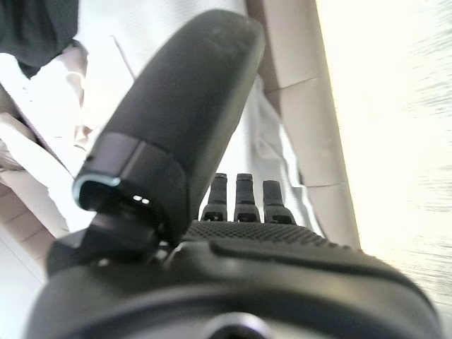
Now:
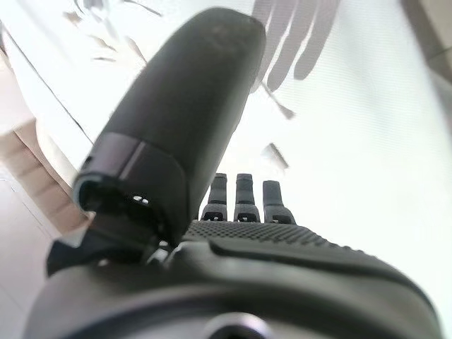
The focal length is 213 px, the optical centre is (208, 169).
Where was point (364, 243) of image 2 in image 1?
hidden
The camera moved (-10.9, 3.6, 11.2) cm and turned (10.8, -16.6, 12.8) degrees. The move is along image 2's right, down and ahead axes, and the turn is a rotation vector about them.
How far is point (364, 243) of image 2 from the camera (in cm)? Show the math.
Same point in image 1: hidden, so can't triangulate
Depth ≈ 33.3 cm
